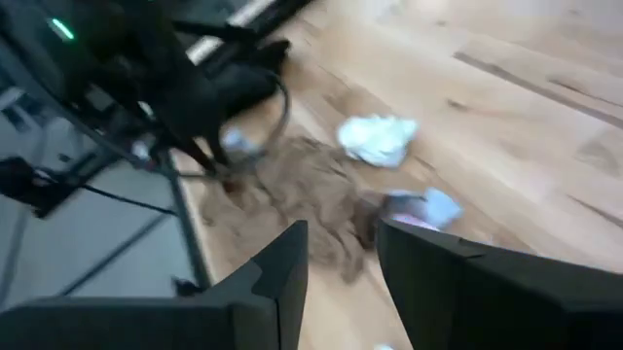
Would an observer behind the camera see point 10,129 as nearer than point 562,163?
No

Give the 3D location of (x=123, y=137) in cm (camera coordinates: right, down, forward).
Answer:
(-18.1, -3.8, 29.9)

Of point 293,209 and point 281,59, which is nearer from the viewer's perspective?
point 293,209

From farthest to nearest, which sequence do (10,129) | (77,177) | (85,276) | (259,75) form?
(10,129), (85,276), (77,177), (259,75)

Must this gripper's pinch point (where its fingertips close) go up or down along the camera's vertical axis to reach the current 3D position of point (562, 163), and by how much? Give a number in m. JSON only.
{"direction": "up", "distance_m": 0.029}

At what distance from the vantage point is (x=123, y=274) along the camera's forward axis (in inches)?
64.18

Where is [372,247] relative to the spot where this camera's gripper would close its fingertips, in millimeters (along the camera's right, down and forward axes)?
(41, 42, 163)

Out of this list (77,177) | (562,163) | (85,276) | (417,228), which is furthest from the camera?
(85,276)

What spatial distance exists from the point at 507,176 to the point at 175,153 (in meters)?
0.452

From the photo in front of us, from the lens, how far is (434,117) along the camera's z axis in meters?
0.324

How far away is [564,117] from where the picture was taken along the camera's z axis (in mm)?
268

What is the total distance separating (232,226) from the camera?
36.5cm

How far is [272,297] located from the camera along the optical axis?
0.206 ft

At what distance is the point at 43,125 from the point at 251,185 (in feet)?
8.987

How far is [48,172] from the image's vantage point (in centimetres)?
58.0

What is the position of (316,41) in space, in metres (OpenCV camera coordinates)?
(0.006, -0.215, 0.497)

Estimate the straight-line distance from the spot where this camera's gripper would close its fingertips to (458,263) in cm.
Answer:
4.9

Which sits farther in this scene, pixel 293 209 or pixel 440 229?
pixel 293 209

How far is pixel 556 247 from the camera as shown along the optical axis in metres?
0.221

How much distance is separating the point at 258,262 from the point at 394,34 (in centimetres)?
42.6

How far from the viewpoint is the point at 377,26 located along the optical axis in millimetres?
450

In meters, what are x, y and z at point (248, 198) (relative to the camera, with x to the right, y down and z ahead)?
(-0.069, 0.023, 0.341)

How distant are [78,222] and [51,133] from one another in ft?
3.115

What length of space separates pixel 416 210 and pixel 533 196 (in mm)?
91

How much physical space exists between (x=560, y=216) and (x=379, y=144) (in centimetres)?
15.6

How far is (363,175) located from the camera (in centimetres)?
32.4

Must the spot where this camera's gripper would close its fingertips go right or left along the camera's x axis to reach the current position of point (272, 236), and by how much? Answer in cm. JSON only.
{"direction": "left", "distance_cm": 5.3}
